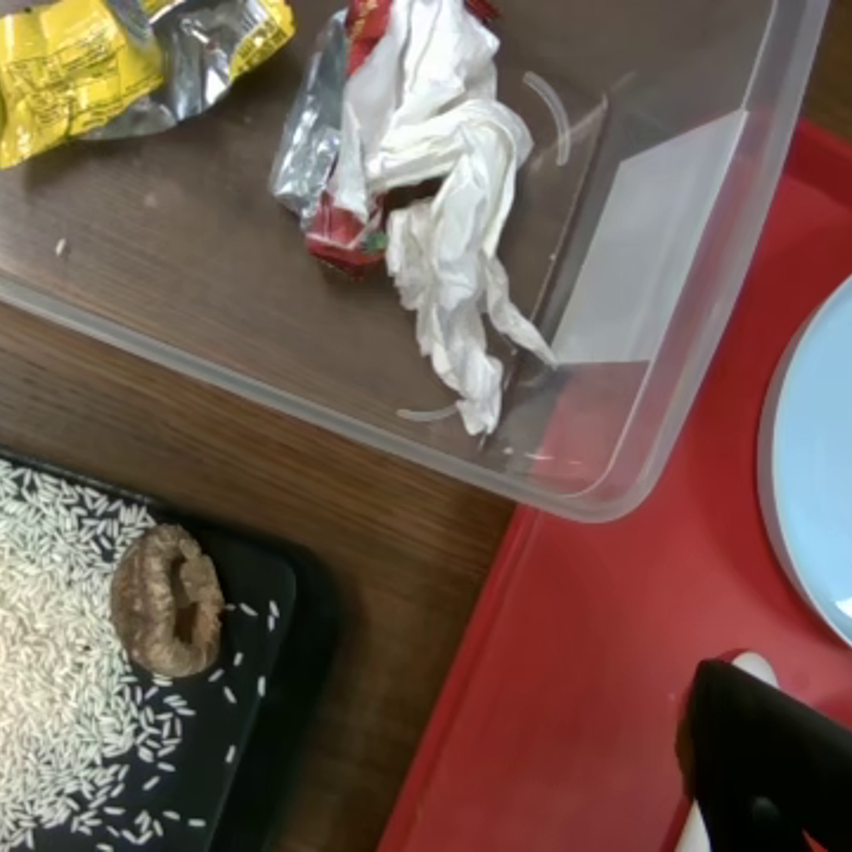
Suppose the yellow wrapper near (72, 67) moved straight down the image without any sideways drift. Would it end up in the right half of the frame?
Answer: no
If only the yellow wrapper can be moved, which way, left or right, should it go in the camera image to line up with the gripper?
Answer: right
